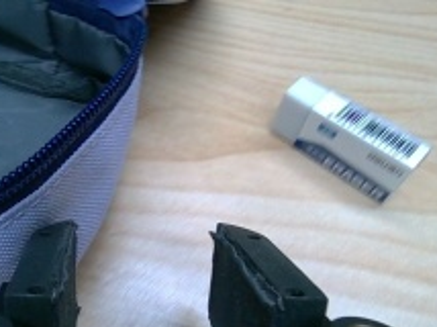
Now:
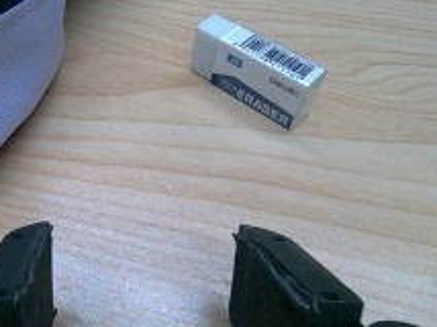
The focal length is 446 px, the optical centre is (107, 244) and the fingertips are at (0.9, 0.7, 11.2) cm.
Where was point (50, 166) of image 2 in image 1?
[129, 244]
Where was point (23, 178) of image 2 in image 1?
[104, 260]
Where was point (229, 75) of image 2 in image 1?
[318, 143]
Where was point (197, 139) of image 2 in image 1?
[286, 215]
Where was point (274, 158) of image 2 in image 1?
[369, 237]
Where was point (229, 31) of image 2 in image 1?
[322, 100]
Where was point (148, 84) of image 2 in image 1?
[226, 147]
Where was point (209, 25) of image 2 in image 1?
[299, 91]
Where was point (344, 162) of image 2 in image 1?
out of view
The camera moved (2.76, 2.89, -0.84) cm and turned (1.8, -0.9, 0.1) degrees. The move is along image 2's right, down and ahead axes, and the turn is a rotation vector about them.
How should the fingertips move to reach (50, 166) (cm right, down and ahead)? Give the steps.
Same point in image 1: (129, 244)
Lens distortion: small
Corrected for the turn = (129, 244) rotated by (-1.8, 0.9, -0.1) degrees = (136, 258)
Shift in y = 258 - 166 = 92 px
Pixels from centre = 258 - 244 = 14 px
Depth = (focal length × move down - pixels from centre × move ahead) / shift = (446 × 2.89 - 14 × (-0.84)) / 92 = (1288.94 - (-11.76)) / 92 = 1300.7 / 92 = 14.1 cm
Right of the camera = (x - centre x) × depth / focal length = (50 - 107) × 14.1 / 446 = -1.8 cm
Down from the camera = (y - centre y) × depth / focal length = (166 - 244) × 14.1 / 446 = -2.5 cm
Offset = (right, down, depth) - fingertips = (-1.8, -2.5, 14.1) - (0.9, 0.7, 11.2) = (-2.7, -3.2, 2.9) cm
Between the fingers? no
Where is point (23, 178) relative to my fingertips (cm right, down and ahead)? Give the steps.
Same point in image 1: (104, 260)
Lens distortion: small
Corrected for the turn = (104, 260) rotated by (-1.8, 0.9, -0.1) degrees = (111, 274)
Shift in y = 274 - 178 = 96 px
Pixels from centre = 274 - 244 = 30 px
Depth = (focal length × move down - pixels from centre × move ahead) / shift = (446 × 2.89 - 30 × (-0.84)) / 96 = (1288.94 - (-25.2)) / 96 = 1314.14 / 96 = 13.7 cm
Right of the camera = (x - centre x) × depth / focal length = (23 - 107) × 13.7 / 446 = -2.6 cm
Down from the camera = (y - centre y) × depth / focal length = (178 - 244) × 13.7 / 446 = -2.0 cm
Offset = (right, down, depth) - fingertips = (-2.6, -2.0, 13.7) - (0.9, 0.7, 11.2) = (-3.5, -2.7, 2.5) cm
Between the fingers? no
